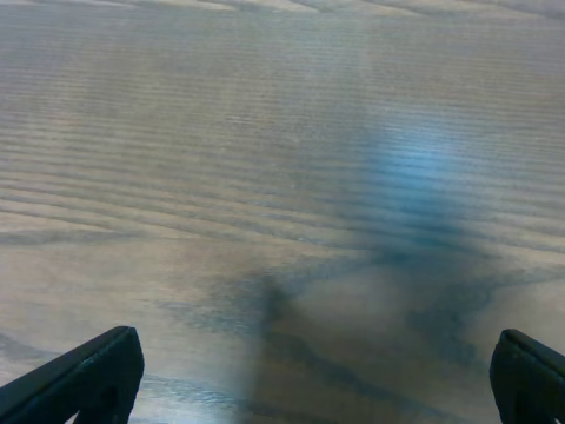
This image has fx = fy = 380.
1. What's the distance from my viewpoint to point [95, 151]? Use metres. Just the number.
0.24
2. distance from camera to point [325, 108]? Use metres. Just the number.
0.23
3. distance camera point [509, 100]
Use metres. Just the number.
0.22
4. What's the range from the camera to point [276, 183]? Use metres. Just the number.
0.22
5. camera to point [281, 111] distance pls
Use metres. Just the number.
0.24
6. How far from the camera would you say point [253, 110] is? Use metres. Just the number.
0.24
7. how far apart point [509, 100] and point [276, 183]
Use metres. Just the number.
0.15
